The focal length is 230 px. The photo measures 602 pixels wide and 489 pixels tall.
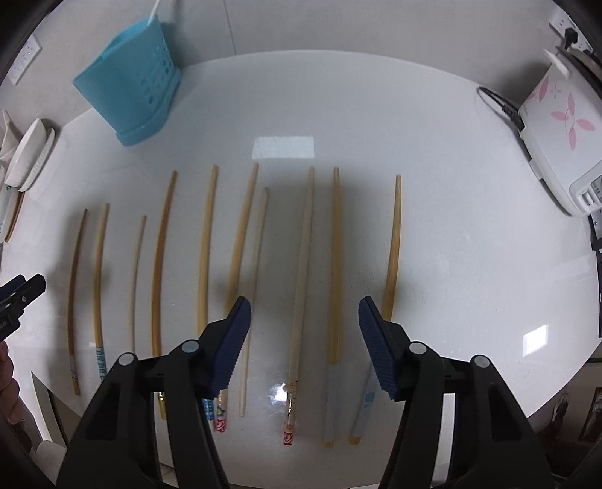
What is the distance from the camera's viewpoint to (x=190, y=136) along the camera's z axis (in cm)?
21.7

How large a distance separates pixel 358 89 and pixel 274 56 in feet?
0.486

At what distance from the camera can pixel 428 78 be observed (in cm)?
25.8

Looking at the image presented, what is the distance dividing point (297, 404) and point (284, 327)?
2.51 inches

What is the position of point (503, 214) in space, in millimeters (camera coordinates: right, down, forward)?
(228, -35, 195)

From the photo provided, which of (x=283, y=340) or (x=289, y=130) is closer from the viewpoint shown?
(x=283, y=340)

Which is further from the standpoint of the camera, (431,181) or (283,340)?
(431,181)

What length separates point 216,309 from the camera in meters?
0.168

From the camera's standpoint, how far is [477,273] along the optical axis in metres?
0.177

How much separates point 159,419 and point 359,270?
231 millimetres

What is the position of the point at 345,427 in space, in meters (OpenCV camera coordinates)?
(0.031, 0.146, 0.142)

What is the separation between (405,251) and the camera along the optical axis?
0.183 meters

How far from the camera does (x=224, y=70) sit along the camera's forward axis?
25.5cm

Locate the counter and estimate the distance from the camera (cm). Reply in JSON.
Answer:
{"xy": [470, 244], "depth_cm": 18.5}

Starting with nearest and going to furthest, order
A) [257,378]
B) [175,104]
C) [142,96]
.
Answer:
[257,378]
[142,96]
[175,104]

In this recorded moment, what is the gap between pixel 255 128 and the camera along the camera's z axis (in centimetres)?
21.8

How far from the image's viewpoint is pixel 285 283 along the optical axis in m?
0.175

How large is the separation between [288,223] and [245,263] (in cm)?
4.8
